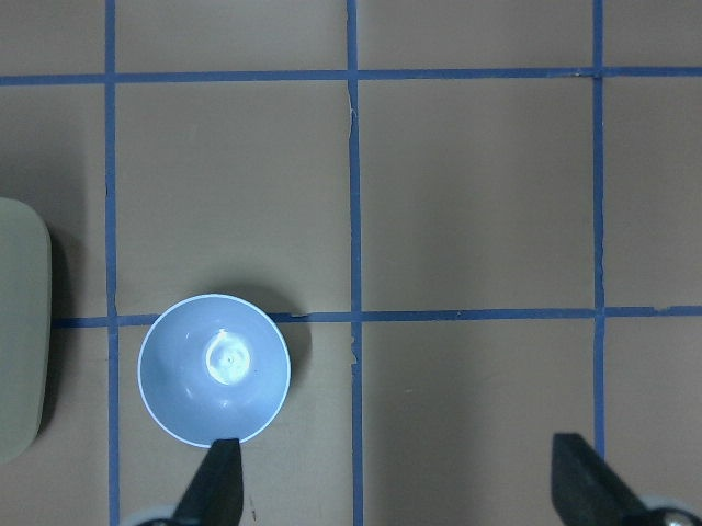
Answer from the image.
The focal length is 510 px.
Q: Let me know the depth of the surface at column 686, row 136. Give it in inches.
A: about 19.9 in
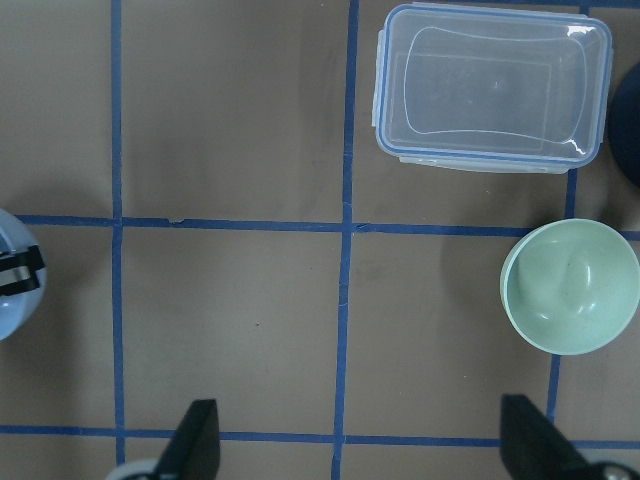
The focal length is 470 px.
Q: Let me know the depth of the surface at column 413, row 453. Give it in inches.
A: about 20.7 in
